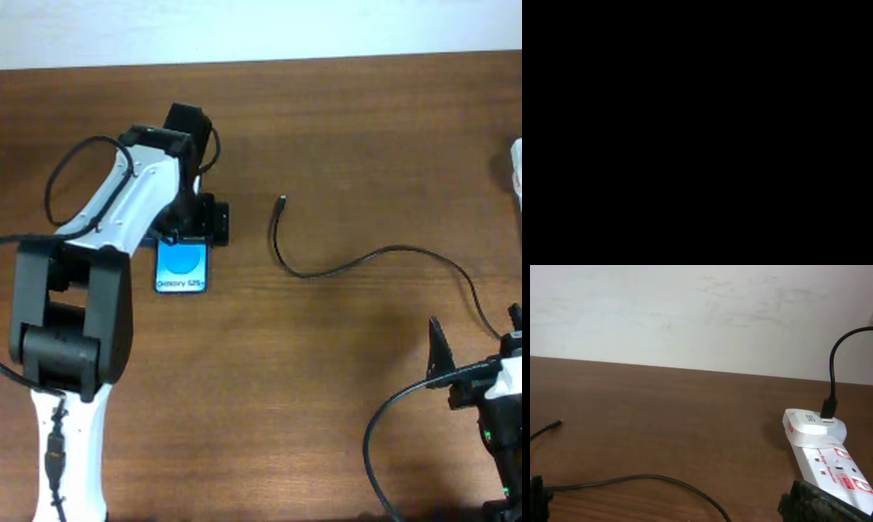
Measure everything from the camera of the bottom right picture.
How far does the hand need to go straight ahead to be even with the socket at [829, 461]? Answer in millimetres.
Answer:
187 millimetres
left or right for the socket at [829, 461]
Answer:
right
